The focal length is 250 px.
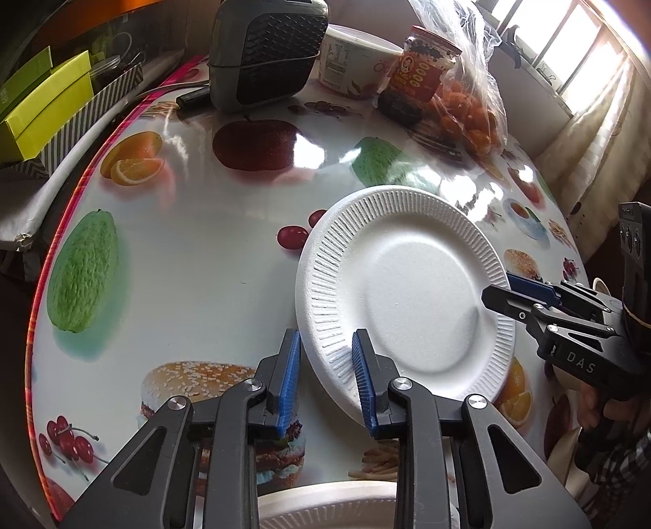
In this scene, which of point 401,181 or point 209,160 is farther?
point 401,181

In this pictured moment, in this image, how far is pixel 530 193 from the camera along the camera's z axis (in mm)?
314

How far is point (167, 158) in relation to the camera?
0.161m

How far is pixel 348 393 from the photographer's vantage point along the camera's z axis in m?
0.111

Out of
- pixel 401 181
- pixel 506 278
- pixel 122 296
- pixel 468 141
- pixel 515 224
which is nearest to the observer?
pixel 122 296

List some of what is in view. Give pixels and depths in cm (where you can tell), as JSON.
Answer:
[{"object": "jar", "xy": [419, 69], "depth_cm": 19.7}, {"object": "white tub", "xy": [354, 61], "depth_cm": 21.9}, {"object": "round table", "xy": [212, 244], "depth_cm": 14.3}, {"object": "grey heater", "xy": [265, 49]}]

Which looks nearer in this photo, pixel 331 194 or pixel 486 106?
pixel 331 194

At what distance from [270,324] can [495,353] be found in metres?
0.160

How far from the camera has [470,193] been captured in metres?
0.239

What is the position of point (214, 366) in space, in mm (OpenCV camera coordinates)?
(-57, 49, 116)

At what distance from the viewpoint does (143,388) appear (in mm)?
99

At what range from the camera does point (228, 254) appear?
14.3 centimetres

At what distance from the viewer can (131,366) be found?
101mm

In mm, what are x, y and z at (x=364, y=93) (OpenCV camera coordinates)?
(54, -237, 265)

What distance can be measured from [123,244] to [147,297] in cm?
4.5

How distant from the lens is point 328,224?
14.3cm

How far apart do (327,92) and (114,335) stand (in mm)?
335

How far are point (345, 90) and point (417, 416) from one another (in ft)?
1.137
